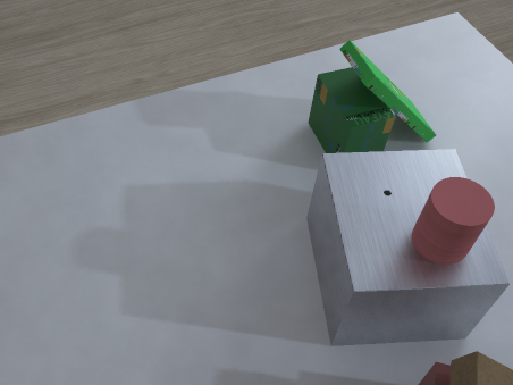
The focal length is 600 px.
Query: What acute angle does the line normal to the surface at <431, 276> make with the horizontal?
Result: 90°
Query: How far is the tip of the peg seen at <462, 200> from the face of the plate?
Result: 4.1 cm
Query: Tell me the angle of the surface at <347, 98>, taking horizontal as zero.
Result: 0°
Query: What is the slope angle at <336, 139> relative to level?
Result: 90°
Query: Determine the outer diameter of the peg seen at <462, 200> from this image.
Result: 3.7 cm
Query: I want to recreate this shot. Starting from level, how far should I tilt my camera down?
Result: 50°
